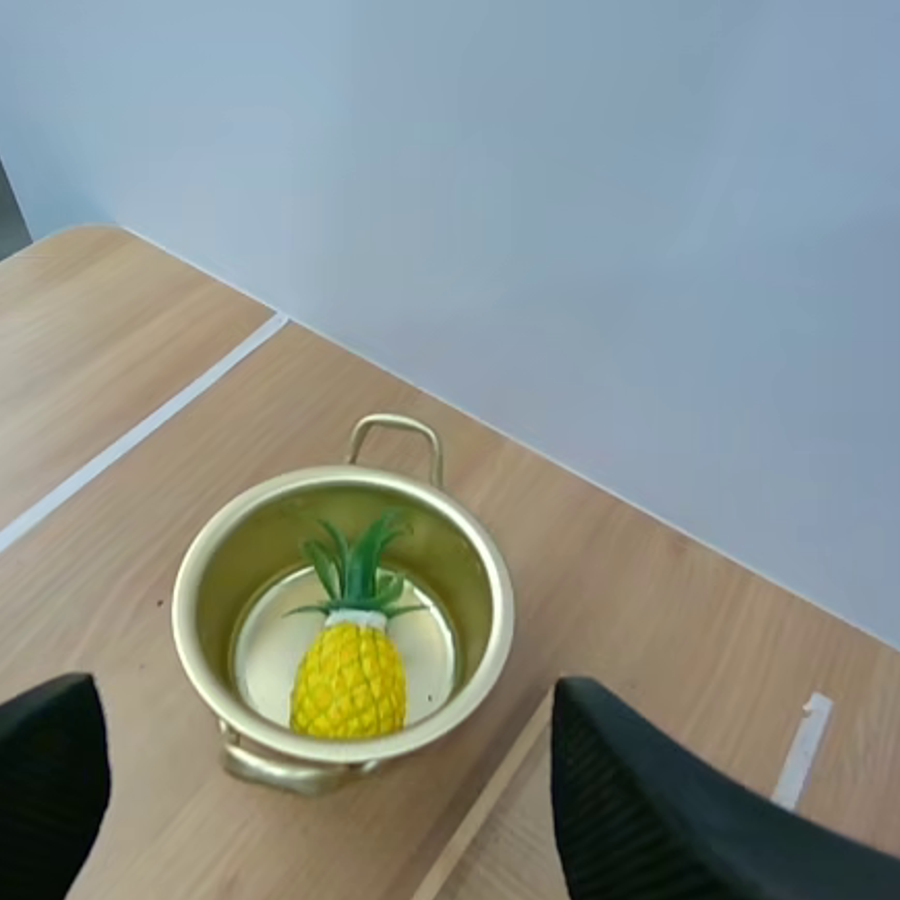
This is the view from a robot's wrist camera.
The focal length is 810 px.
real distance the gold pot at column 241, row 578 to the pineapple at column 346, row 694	0.103 metres
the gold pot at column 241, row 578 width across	0.163 metres
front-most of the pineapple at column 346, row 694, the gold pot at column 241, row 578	the pineapple
